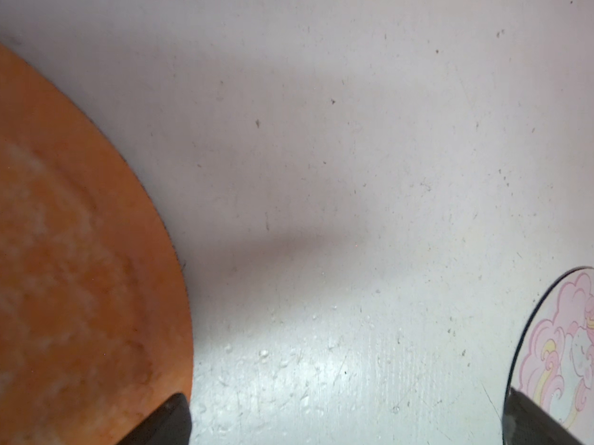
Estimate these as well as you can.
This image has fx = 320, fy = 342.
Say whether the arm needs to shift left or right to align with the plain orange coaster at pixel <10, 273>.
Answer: Left.
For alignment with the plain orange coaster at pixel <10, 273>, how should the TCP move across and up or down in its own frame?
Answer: Left: 9.4 cm, up: 3.8 cm.
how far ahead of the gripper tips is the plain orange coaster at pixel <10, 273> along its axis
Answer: 1.3 cm.
